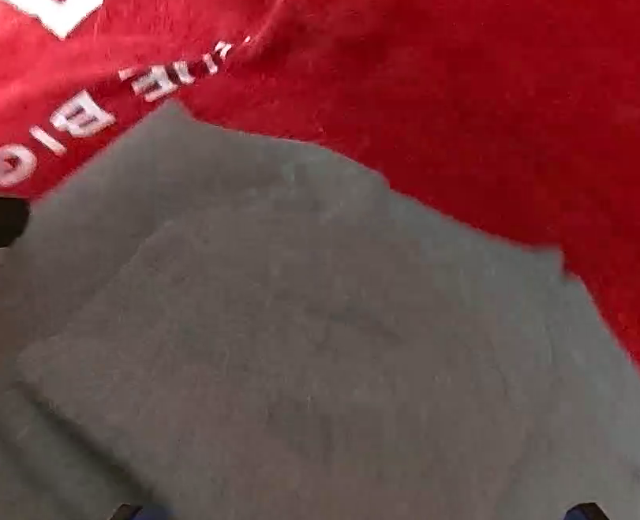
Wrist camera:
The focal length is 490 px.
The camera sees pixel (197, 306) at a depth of 17.7 cm.
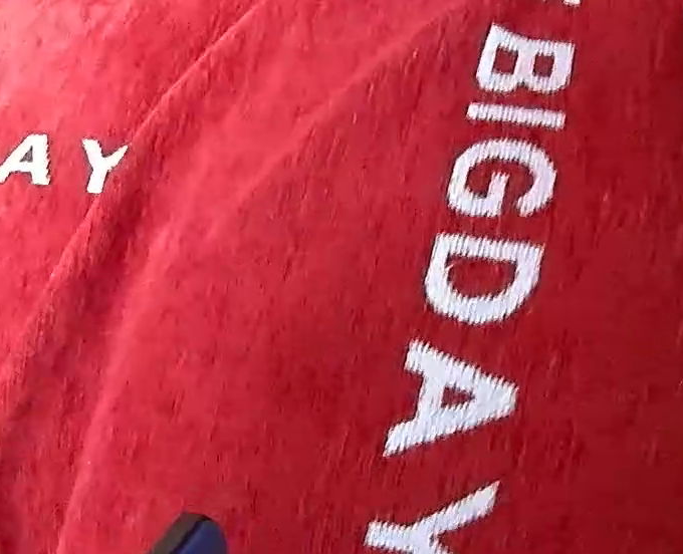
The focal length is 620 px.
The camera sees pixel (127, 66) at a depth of 27.3 cm.
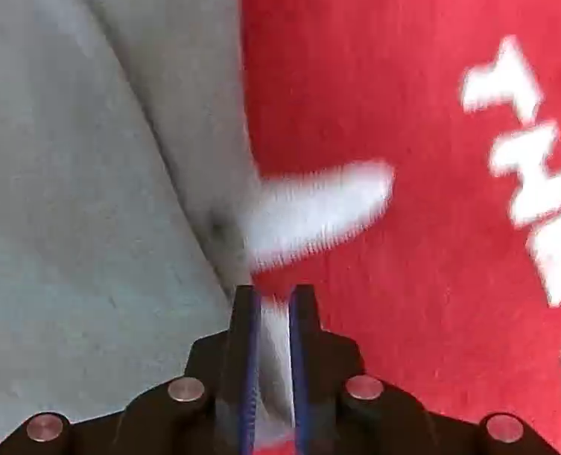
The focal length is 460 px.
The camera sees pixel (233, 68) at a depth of 16.0 cm.
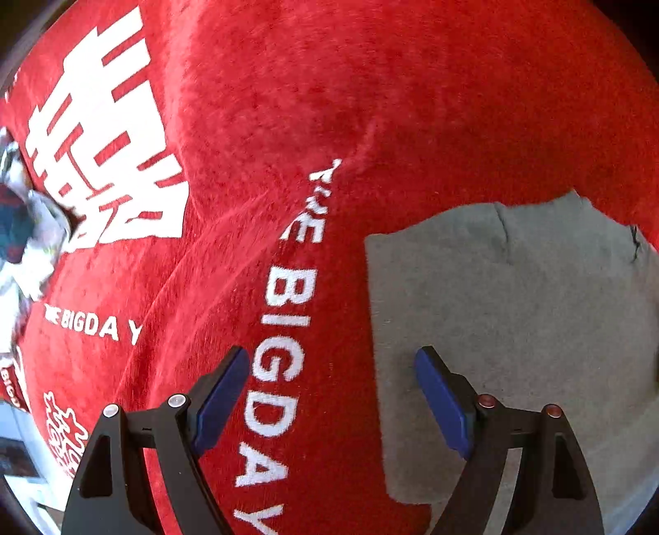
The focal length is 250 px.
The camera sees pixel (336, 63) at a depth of 10.6 cm.
